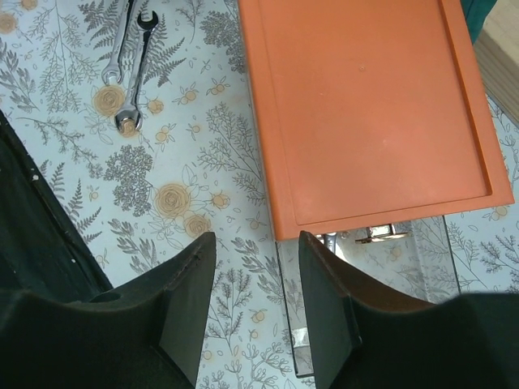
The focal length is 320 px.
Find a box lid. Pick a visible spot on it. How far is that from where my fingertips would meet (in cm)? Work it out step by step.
Where the fingertips would meet: at (256, 239), depth ≈ 14.9 cm
Box lid: at (365, 105), depth ≈ 22.4 cm
Forward = object depth - fingertip depth = 22.4 - 14.9 = 7.5 cm
Right of the fingertips ≈ 7.6 cm
Down from the fingertips ≈ -8.4 cm
Straight-line distance = √(forward² + right² + down²) = √(7.5² + 7.6² + (-8.4)²) = 13.6 cm
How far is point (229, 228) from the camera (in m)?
0.358
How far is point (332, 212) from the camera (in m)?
0.212
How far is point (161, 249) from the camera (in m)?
0.355
